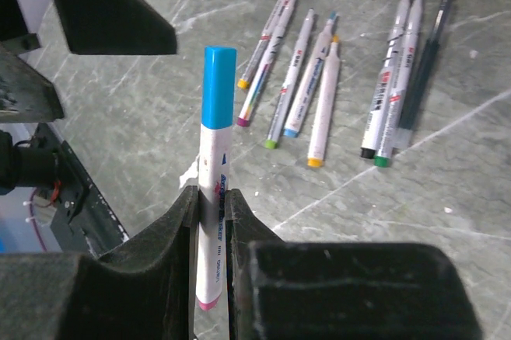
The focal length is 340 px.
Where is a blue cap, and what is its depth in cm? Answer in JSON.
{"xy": [218, 56], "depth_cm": 12.1}
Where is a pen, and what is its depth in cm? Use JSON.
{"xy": [306, 29], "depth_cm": 29.8}
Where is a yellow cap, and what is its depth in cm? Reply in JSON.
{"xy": [315, 163], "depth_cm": 28.0}
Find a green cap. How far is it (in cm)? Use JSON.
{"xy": [381, 161], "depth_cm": 24.9}
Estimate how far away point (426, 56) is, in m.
0.239
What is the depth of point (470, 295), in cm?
21.7
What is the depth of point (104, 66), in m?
0.501
